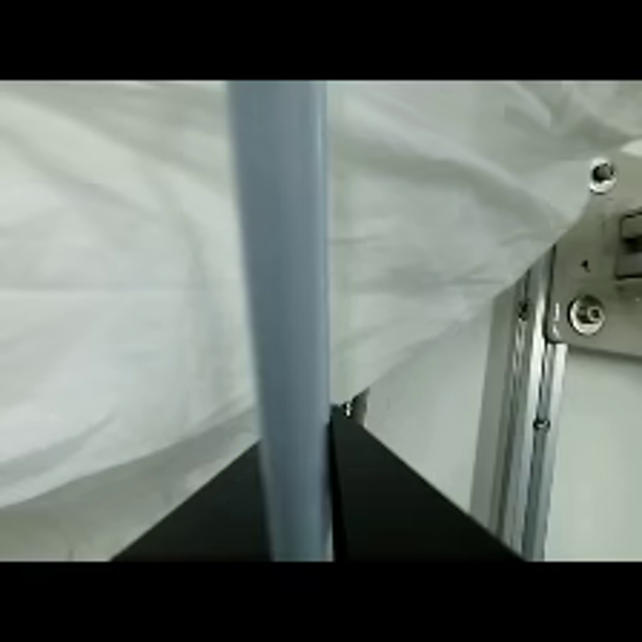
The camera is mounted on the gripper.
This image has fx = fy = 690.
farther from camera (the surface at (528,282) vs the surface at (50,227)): The surface at (528,282)
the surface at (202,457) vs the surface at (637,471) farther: The surface at (637,471)
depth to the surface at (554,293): 33.7cm
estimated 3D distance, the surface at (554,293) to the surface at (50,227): 23.3cm
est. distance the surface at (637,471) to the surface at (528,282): 11.8cm
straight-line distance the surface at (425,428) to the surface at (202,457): 10.7cm
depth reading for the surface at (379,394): 31.7cm
